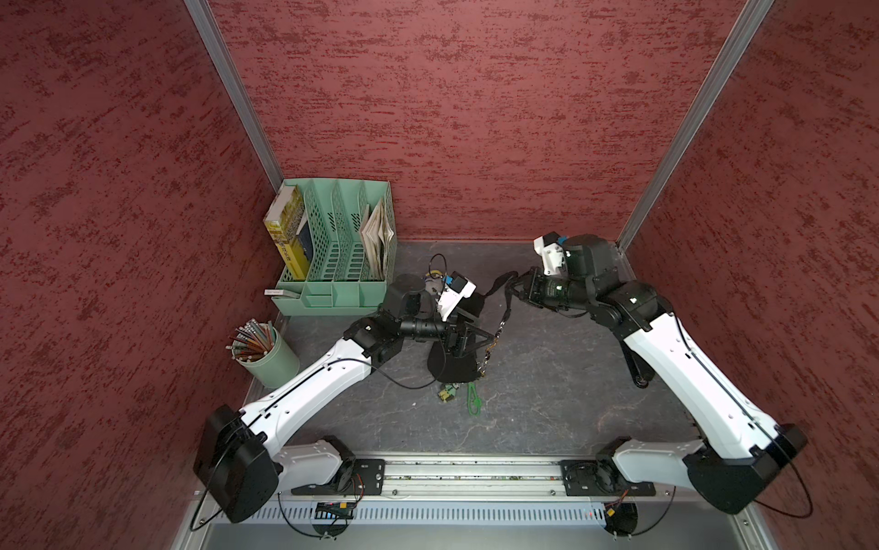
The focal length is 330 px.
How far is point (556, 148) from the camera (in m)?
0.978
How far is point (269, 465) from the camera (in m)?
0.413
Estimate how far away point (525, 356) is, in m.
0.955
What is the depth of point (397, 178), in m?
1.059
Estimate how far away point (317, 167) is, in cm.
103.0
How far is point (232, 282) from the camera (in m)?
0.851
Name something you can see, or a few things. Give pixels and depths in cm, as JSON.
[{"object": "folded papers", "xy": [377, 232], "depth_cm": 93.9}, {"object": "yellow book", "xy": [284, 217], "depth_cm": 93.4}, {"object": "green pencil cup", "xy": [260, 347], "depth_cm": 83.9}]
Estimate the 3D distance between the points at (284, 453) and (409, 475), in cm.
35.6
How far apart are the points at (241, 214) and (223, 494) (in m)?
0.703
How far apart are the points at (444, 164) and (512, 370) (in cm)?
63.9
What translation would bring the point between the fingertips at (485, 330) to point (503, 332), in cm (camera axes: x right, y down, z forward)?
4.3, 1.1, 4.0
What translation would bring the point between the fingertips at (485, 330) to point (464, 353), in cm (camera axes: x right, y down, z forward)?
-4.8, 3.3, -6.5
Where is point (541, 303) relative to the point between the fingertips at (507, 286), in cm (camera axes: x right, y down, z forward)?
4.9, 2.8, -8.6
